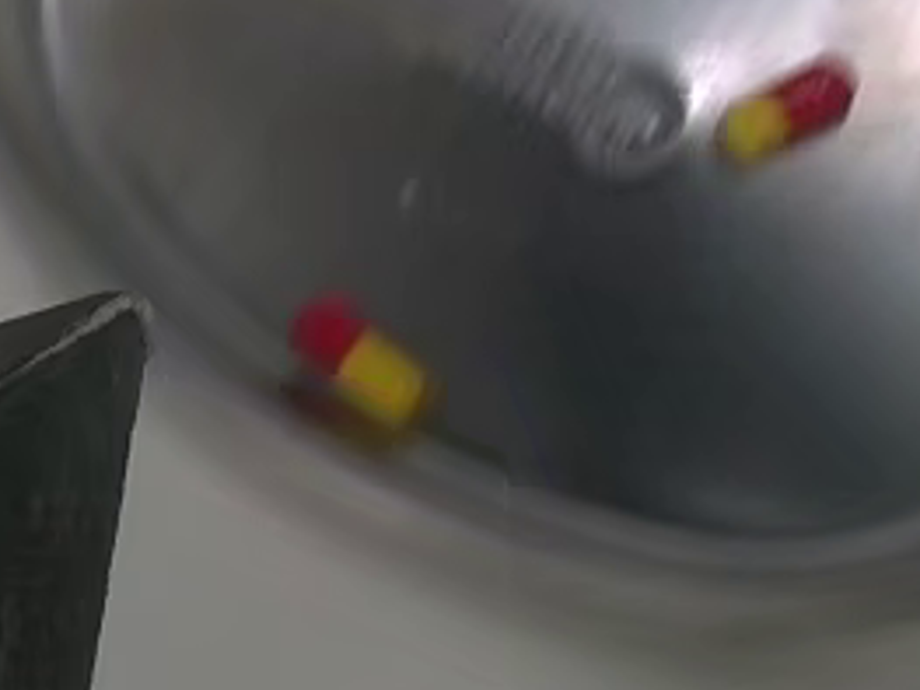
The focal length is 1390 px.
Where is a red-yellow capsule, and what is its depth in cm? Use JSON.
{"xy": [376, 380], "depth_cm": 17.6}
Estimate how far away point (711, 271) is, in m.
0.181
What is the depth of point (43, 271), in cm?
19.6
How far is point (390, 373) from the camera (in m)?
0.177
